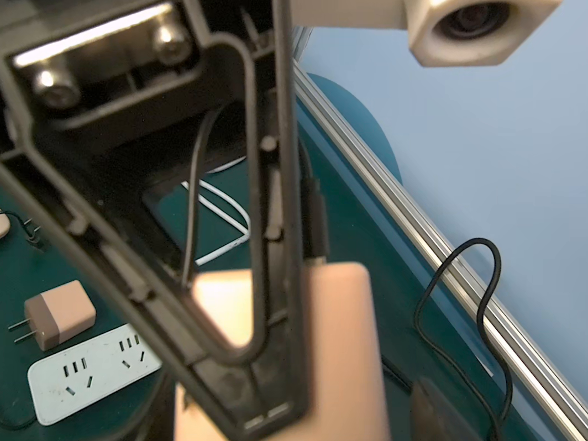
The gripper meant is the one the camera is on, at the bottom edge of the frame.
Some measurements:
How far forward of the tool tip is the white power strip, along the tool axis? (Unit: centimeters) Tell me briefly. About 14.6 cm along the axis.
teleop check: sideways distance from claw to the small pinkish-beige adapter near <59, 312>? (Unit: centimeters) Reply in plain English. Roughly 21.2 cm to the left for the small pinkish-beige adapter near <59, 312>.
How far back from the lens is the small pinkish-beige adapter near <59, 312>? (Unit: centimeters) Tell me briefly. 33.6 cm.
In the photo, does the white power strip appear to the left of the hand? Return a boolean. True
